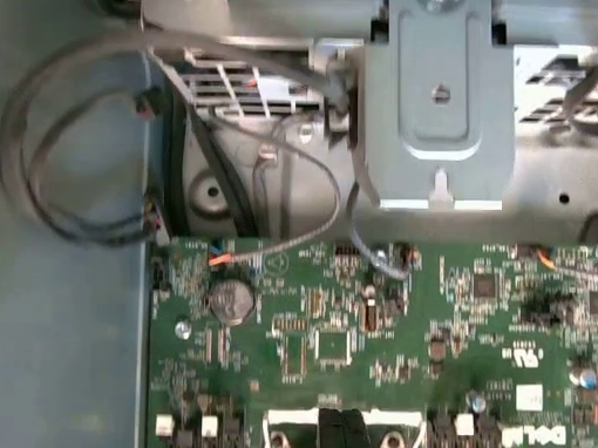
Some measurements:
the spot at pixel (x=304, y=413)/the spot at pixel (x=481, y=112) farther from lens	the spot at pixel (x=304, y=413)
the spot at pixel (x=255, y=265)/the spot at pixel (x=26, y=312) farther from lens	the spot at pixel (x=255, y=265)
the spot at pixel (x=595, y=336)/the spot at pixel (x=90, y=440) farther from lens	the spot at pixel (x=595, y=336)
